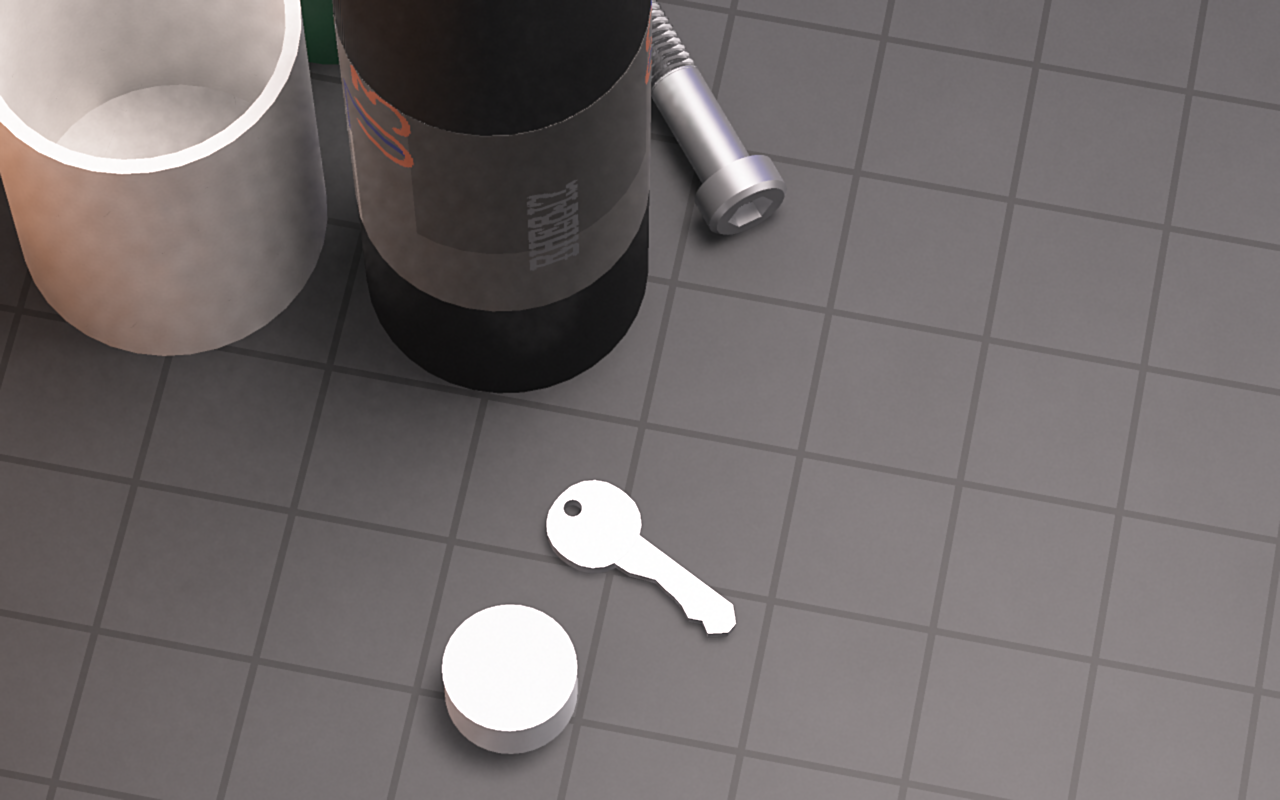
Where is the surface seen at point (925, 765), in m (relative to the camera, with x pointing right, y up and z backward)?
(0.058, -0.074, -0.877)

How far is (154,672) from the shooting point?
88.5 centimetres

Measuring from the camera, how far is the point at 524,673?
87.0 cm

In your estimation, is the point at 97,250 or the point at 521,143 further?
the point at 97,250

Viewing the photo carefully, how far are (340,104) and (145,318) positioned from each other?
73 millimetres

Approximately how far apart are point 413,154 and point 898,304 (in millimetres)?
141

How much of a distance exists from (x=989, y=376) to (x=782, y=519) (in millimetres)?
55

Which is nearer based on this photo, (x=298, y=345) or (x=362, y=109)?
(x=362, y=109)

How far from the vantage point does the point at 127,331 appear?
0.905 meters

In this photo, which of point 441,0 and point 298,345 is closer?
point 441,0

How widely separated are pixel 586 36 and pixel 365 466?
15.0 centimetres

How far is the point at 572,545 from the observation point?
893mm

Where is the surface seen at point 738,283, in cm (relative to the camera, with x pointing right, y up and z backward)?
(2.1, 2.5, -92.2)

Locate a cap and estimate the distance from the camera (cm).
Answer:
(510, 679), 87.0 cm

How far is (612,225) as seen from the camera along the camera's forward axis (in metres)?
0.862

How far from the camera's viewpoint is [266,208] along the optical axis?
2.872 ft

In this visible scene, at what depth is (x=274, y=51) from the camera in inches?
35.37

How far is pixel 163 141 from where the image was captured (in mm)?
931
